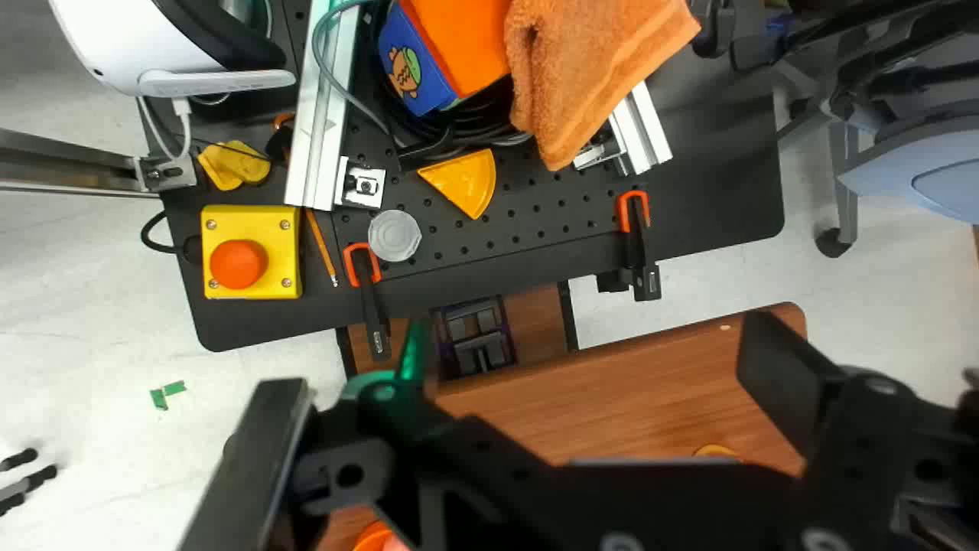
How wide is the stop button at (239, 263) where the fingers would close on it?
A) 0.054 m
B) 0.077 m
B
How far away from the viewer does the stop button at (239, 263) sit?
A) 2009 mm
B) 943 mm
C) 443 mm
C
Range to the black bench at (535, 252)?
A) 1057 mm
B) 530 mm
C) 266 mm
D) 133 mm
B
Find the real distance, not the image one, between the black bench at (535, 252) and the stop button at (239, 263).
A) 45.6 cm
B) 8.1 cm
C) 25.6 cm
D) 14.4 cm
C
